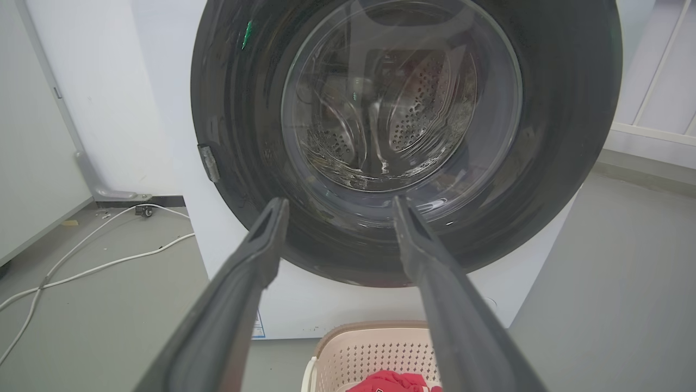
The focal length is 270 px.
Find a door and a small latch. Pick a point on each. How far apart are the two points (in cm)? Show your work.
Door: pixel (566, 108), depth ~ 30.4 cm
Small latch: pixel (209, 163), depth ~ 32.5 cm
Gap in the image plane ~ 42.9 cm
Depth gap = 32.5 - 30.4 = 2.1 cm
Straight-line distance = sqrt(gap in the image plane**2 + depth gap**2) = sqrt(42.9**2 + 2.1**2) = 43.0 cm
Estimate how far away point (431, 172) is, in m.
0.440
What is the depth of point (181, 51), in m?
0.300
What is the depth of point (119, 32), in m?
0.775
